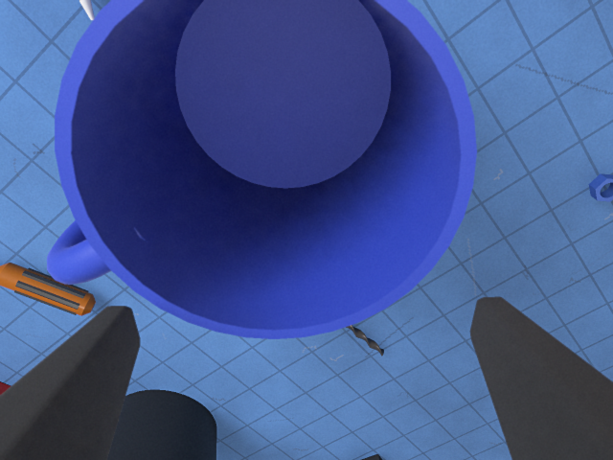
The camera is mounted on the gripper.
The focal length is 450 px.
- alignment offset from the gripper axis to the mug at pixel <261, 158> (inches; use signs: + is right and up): [-0.6, +0.1]
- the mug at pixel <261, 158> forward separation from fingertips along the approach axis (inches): 3.4
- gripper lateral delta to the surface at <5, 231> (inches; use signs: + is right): -5.0
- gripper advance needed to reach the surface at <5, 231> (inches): 3.6
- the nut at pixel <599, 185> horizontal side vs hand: right
